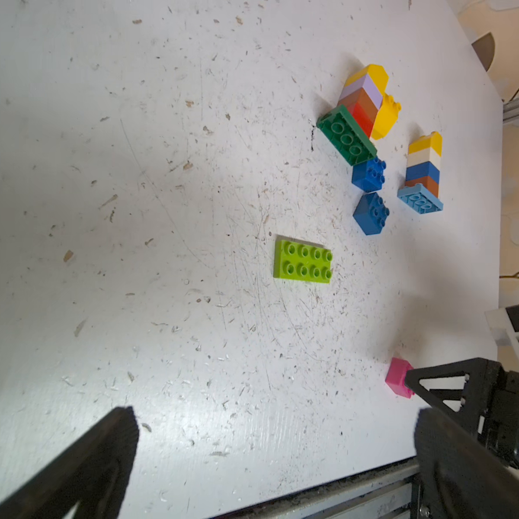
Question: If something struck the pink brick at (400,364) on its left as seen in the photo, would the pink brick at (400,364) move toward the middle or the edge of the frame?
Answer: the edge

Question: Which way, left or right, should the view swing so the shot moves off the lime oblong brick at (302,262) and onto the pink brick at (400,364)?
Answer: right

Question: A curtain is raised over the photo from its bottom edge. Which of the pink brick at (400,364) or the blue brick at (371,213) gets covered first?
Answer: the pink brick

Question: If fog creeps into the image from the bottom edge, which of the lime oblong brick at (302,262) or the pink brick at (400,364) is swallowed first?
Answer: the pink brick

